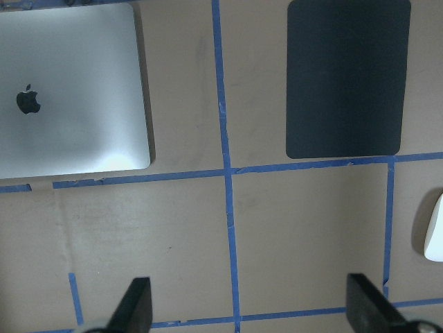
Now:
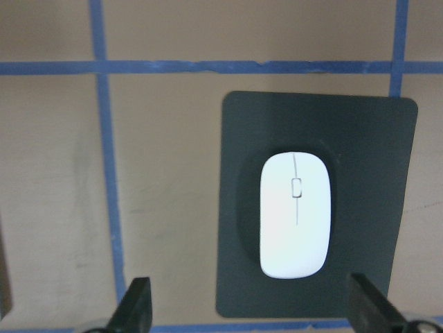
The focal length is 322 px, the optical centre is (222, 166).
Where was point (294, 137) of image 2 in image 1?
[334, 27]
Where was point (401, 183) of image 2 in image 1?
[406, 56]
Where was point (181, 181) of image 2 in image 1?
[262, 62]
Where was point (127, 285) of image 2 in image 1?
[228, 138]
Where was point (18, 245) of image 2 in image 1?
[160, 112]
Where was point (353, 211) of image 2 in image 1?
[375, 77]
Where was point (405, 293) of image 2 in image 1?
[414, 136]
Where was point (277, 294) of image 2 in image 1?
[327, 140]
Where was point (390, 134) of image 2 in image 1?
[396, 22]
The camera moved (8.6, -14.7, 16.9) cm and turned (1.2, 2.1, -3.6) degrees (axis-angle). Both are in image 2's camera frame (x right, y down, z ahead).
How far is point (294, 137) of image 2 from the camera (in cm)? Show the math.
Match in image 1: (334, 27)
Lens distortion: small
Corrected for the turn = (334, 27) rotated by (-1.2, -2.1, 3.6) degrees = (328, 43)
Disparity in y = 43 - 137 = -94 px
Pixels from centre = 43 - 166 = -123 px
Depth = (focal length * move down - pixels from centre * move ahead) / disparity = (322 * (-14.7) - (-123) * 16.9) / (-94) = (-4733.4 - (-2078.7)) / (-94) = -2654.7 / (-94) = 28.2 cm
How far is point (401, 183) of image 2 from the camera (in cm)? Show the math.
Match in image 1: (406, 56)
Lens distortion: small
Corrected for the turn = (406, 56) rotated by (-1.2, -2.1, 3.6) degrees = (396, 77)
Disparity in y = 77 - 183 = -106 px
Pixels from centre = 77 - 166 = -89 px
Depth = (focal length * move down - pixels from centre * move ahead) / disparity = (322 * (-14.7) - (-89) * 16.9) / (-106) = (-4733.4 - (-1504.1)) / (-106) = -3229.3 / (-106) = 30.5 cm
